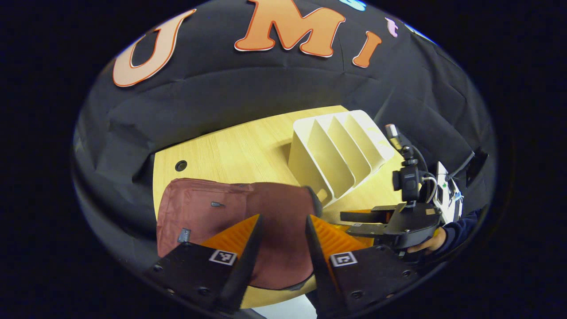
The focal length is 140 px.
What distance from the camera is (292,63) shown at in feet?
1.289

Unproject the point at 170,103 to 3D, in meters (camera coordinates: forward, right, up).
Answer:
(0.326, -0.381, 0.230)

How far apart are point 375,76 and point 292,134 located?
741 millimetres

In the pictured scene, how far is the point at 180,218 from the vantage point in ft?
0.957

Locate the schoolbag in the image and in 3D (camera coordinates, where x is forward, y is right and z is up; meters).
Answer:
(230, 221), at (0.313, -0.132, -0.170)

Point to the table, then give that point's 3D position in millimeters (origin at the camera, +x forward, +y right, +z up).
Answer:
(238, 150), at (549, -175, 56)

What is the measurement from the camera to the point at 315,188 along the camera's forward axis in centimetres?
38.3

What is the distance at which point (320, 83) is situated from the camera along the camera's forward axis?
1.829ft

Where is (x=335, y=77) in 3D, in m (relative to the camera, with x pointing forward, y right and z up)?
(0.535, 0.259, 0.470)

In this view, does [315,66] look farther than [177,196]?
Yes

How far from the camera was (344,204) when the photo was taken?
43.2cm

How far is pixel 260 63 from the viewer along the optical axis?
35.4 centimetres

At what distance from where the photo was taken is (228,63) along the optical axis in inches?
12.06

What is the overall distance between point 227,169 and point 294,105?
19.16 inches

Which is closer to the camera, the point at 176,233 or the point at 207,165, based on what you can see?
the point at 176,233

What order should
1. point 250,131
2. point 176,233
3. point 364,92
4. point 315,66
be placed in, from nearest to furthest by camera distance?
1. point 176,233
2. point 315,66
3. point 250,131
4. point 364,92

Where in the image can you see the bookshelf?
(341, 150)

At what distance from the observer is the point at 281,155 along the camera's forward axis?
0.549 metres

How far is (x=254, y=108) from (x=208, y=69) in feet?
0.987
